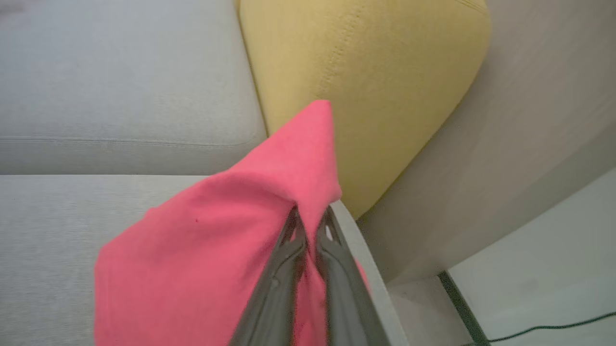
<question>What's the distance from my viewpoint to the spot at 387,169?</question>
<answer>The spot at 387,169 sits about 21.0 inches away.</answer>
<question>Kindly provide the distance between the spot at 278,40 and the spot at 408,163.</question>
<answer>The distance is about 15.8 inches.</answer>
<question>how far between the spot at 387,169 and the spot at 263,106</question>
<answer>It comes to 13.6 inches.</answer>
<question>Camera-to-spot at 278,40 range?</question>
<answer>20.4 inches.</answer>
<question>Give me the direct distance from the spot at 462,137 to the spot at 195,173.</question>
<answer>Straight line: 20.4 inches.</answer>
